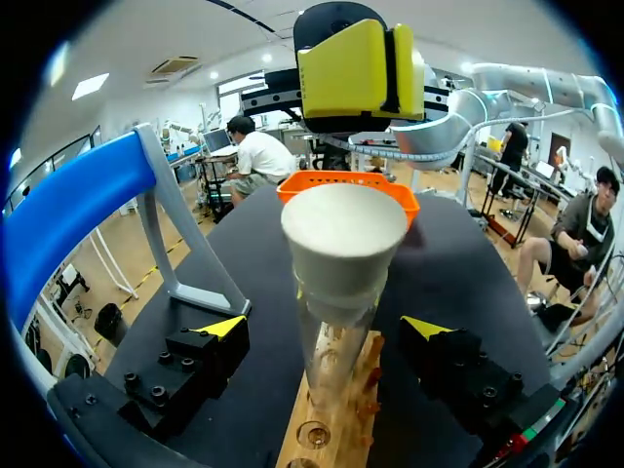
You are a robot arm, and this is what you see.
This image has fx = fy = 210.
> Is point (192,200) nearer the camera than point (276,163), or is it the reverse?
point (276,163)
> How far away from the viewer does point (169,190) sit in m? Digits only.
0.17
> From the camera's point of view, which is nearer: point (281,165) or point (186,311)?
point (186,311)
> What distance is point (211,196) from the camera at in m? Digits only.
1.97
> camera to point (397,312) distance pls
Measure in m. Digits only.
0.26
